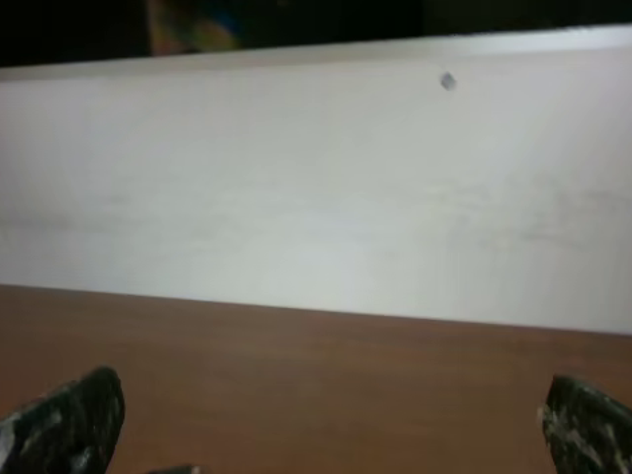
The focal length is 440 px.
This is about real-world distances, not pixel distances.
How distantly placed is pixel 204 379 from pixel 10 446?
18.83 inches

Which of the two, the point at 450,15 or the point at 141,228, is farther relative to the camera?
the point at 141,228

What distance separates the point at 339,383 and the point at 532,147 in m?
0.38

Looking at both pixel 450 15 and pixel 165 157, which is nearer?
pixel 450 15

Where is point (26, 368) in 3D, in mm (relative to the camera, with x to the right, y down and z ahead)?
(-360, 164, 555)

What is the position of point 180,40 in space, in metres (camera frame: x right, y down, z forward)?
(-0.209, -0.303, 0.677)

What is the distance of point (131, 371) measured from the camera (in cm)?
54.0

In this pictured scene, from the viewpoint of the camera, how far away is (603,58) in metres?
0.50

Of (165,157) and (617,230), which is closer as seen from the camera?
(617,230)

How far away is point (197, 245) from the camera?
0.72 metres

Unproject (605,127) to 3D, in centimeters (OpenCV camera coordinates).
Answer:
(35.8, -13.5, 51.5)

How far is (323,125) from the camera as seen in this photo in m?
0.61

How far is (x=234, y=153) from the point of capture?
0.66 m

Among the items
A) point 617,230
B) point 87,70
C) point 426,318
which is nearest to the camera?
point 617,230

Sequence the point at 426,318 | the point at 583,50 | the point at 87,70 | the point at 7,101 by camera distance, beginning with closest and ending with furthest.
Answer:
the point at 583,50 → the point at 426,318 → the point at 87,70 → the point at 7,101

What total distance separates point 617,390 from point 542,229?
211mm

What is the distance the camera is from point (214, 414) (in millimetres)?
453

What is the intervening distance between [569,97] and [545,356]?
32.3cm

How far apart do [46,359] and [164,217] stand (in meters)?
0.26

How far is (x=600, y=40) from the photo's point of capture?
0.49m

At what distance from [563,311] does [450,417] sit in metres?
0.27

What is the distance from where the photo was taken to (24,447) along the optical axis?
0.224 feet

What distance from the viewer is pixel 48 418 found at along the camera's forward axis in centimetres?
7.4
